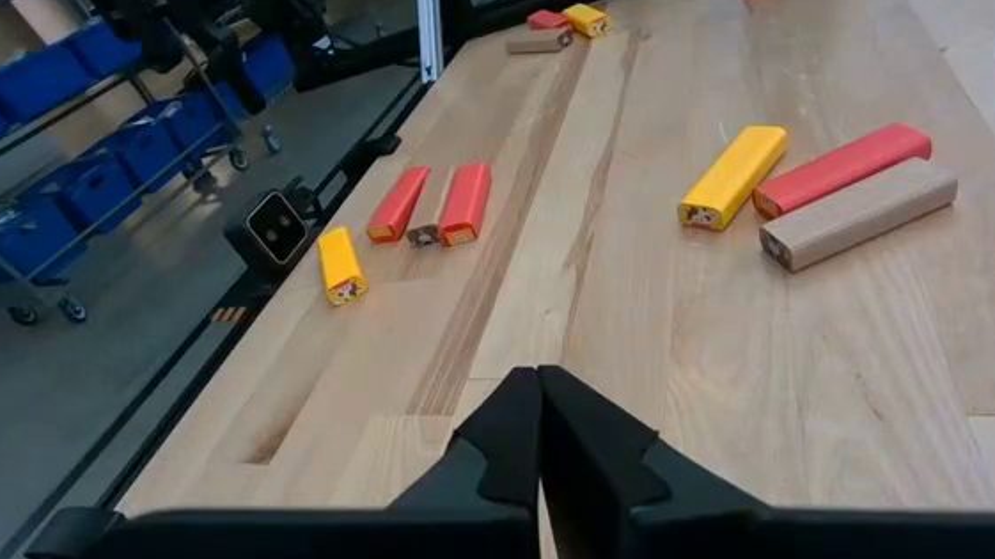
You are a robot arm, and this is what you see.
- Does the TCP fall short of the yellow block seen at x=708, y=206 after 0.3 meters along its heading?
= No.
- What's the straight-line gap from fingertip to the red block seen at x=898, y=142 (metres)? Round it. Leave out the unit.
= 0.25
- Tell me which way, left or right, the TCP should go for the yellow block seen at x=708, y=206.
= right
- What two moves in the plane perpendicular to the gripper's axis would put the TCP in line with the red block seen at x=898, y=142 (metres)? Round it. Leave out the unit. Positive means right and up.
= (0.18, 0.03)
